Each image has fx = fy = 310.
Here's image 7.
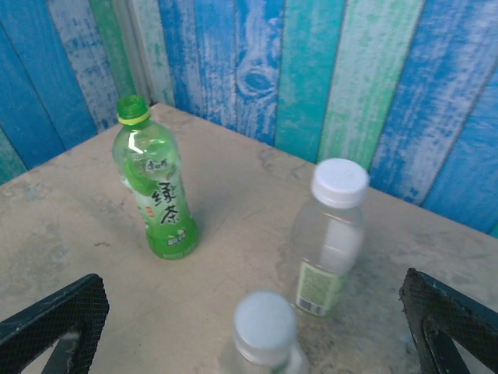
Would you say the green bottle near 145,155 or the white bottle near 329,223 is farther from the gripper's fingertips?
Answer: the green bottle
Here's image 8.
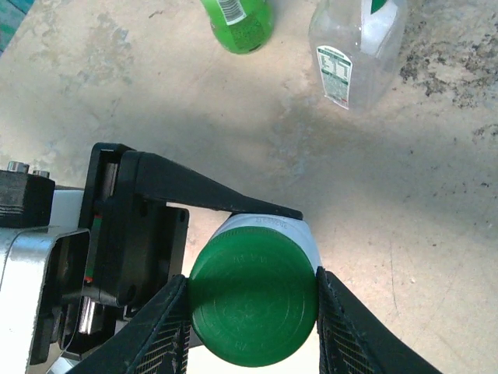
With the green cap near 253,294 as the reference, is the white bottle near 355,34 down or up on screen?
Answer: up
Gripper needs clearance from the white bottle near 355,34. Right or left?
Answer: left
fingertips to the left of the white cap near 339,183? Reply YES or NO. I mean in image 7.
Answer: YES
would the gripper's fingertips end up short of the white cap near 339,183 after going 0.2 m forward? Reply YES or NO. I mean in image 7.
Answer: NO
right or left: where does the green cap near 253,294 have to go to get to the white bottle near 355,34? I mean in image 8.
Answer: right
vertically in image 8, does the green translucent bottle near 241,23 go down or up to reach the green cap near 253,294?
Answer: down
